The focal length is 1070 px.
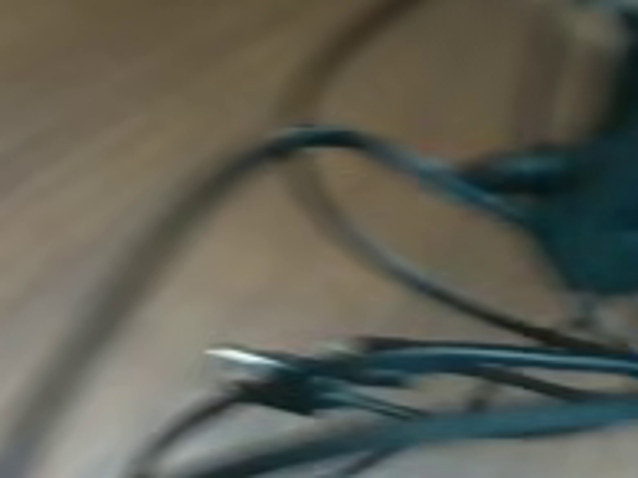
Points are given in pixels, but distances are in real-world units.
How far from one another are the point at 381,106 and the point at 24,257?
0.874ft

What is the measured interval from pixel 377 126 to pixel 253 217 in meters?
0.136

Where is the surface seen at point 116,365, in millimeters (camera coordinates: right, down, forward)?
(-72, 45, 387)

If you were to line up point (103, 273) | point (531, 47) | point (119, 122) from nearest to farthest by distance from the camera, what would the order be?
point (103, 273) → point (119, 122) → point (531, 47)

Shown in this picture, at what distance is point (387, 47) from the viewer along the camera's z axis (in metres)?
0.661

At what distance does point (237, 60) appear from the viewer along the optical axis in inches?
21.96

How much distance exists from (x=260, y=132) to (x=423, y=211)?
0.098 meters

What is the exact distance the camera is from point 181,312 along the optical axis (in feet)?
1.384

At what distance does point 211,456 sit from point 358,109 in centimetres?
26.4

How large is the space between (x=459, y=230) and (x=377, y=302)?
9.8 cm

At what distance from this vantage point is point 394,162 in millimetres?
568

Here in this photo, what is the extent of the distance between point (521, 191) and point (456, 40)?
55.3cm

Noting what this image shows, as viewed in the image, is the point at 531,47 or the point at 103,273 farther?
the point at 531,47

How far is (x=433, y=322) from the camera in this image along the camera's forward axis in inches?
19.80

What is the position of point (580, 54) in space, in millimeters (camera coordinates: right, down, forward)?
(209, -146, 834)

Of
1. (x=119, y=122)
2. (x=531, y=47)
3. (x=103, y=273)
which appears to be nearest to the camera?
(x=103, y=273)

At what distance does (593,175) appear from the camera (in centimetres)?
17.5

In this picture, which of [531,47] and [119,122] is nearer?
[119,122]

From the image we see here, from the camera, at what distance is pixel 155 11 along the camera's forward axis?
21.49 inches

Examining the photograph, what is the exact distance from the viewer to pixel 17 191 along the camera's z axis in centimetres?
41.8

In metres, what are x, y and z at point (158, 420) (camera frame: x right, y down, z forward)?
(-0.056, 0.064, 0.380)

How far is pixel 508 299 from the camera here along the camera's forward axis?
0.551 meters
